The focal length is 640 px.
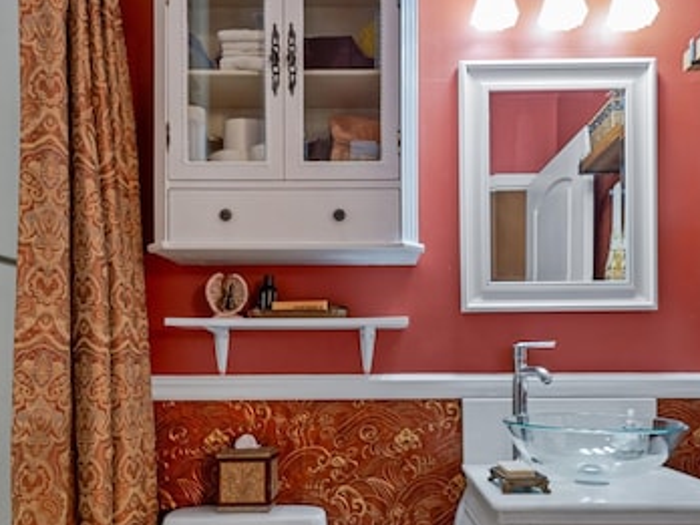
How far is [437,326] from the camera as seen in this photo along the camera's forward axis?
6.32ft

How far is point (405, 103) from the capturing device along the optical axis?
176cm

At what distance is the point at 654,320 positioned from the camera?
196 centimetres

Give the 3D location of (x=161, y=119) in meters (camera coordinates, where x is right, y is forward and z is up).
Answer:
(-0.49, 1.71, 0.36)

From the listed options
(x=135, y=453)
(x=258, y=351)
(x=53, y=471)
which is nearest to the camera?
(x=53, y=471)

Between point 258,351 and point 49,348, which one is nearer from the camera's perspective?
point 49,348

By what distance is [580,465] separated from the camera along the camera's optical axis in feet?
4.96

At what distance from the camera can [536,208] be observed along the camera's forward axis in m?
1.95

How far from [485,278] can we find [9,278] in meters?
1.31

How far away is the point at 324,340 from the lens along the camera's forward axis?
1907 mm

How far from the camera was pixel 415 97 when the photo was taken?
181 cm

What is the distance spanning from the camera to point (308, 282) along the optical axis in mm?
1925

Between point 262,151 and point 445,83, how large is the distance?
63cm

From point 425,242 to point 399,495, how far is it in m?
0.75

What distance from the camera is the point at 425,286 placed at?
194cm

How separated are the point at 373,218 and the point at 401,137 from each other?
22 cm

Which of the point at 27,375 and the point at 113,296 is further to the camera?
the point at 113,296

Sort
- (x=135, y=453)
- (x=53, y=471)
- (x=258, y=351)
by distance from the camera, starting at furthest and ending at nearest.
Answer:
(x=258, y=351) > (x=135, y=453) > (x=53, y=471)

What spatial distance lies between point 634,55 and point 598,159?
0.33 m

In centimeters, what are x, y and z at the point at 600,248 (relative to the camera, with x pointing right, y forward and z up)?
(72, 196, 3)

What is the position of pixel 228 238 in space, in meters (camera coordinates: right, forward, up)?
(-0.32, 1.67, 0.06)

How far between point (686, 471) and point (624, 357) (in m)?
0.37

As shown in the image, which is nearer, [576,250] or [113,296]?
[113,296]
